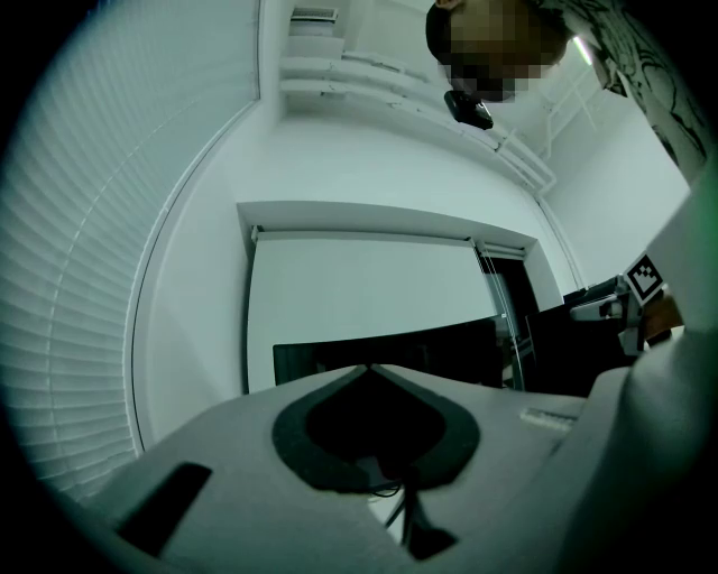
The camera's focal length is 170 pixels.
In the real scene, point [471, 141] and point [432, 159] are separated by 73.1cm, point to point.
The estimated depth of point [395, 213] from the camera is 76.4cm.
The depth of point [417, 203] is 78.2cm.
